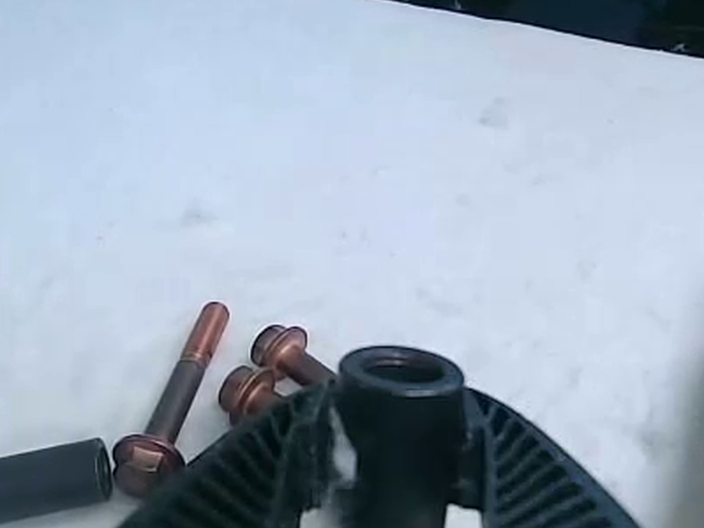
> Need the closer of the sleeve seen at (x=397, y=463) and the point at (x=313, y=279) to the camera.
I'd say the sleeve seen at (x=397, y=463).
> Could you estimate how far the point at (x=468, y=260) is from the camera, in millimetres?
299 millimetres from the camera.
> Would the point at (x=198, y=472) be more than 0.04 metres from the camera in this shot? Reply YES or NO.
YES
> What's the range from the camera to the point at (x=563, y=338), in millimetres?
Approximately 267 millimetres.
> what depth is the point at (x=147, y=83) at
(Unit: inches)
Somewhere near 16.2 inches.
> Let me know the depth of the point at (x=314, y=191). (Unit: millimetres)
Around 337 millimetres.
